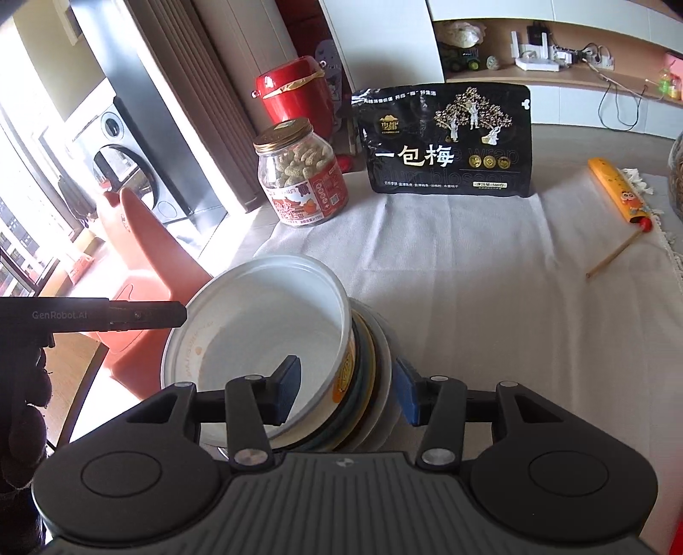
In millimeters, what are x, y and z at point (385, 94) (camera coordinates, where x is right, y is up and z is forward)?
(54, 255, 364)

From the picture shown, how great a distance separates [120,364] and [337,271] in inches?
21.98

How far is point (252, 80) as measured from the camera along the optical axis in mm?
1243

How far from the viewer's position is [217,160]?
4.074ft

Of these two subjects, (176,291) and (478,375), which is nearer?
(478,375)

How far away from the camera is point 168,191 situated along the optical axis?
4.923ft

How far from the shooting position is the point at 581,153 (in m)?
1.049

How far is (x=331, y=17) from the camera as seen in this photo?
1064 mm

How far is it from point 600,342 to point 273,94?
1.205 m

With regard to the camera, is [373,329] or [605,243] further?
[605,243]

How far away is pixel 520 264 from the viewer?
1.075 feet

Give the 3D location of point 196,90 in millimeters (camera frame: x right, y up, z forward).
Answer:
(-638, 848, 1066)

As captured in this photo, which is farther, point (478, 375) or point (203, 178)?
point (203, 178)

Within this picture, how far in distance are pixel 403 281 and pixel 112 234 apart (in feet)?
2.635

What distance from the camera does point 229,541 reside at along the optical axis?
34 millimetres

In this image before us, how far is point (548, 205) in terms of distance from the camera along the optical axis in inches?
14.56

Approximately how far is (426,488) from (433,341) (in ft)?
0.888

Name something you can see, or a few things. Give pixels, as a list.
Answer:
- white bowl [265,341]
